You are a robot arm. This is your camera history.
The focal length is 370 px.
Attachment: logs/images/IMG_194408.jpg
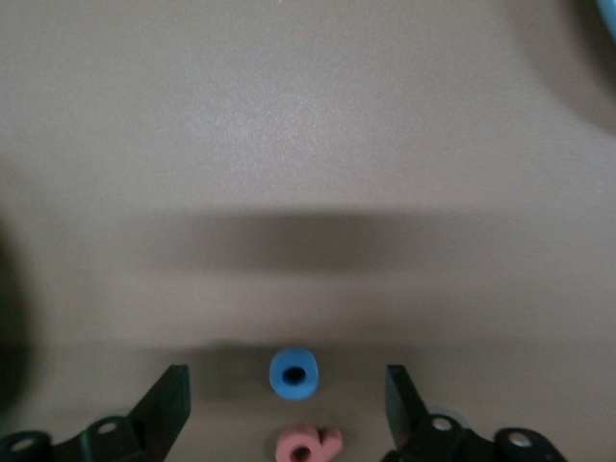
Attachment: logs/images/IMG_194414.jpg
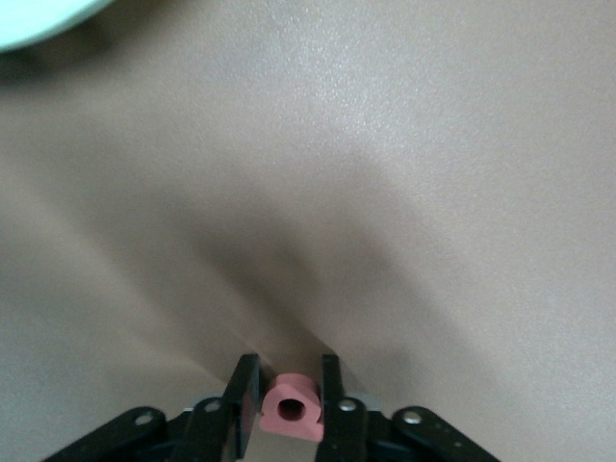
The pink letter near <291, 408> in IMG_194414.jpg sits 15.3 cm from the camera.
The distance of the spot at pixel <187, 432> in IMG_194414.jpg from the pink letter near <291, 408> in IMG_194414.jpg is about 6.2 cm.
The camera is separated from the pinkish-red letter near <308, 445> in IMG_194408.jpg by 19.3 cm.
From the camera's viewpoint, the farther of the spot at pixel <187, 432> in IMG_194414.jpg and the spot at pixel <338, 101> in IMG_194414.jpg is the spot at pixel <338, 101> in IMG_194414.jpg.
